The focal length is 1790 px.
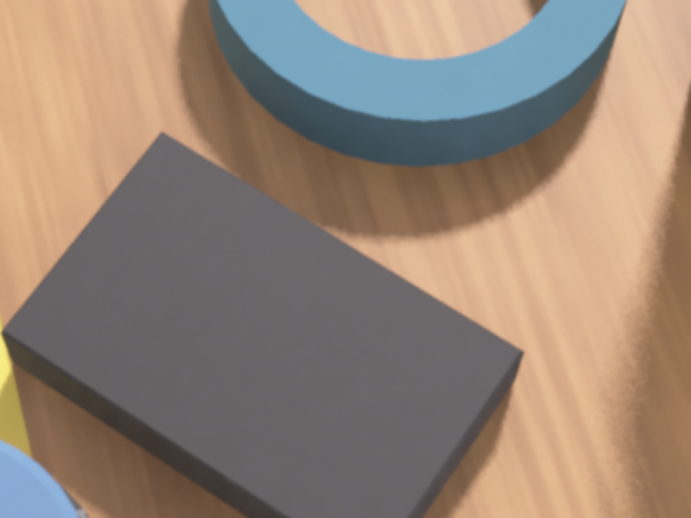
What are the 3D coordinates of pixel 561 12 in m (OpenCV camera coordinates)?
(0.053, -0.061, 0.448)

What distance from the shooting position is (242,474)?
1.311ft

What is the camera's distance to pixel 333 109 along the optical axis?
1.439 feet

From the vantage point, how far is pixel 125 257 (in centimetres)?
42.1

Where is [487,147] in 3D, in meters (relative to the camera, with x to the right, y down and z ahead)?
(0.036, -0.028, 0.453)

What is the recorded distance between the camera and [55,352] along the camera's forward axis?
0.411 metres

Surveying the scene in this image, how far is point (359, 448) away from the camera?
403mm

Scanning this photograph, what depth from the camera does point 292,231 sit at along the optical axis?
42.5 cm

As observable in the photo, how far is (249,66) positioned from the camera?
0.451 m

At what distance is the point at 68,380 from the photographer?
0.411m

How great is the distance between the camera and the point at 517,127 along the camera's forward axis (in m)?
0.450

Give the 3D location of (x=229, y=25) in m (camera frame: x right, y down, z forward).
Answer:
(-0.029, -0.058, 0.446)
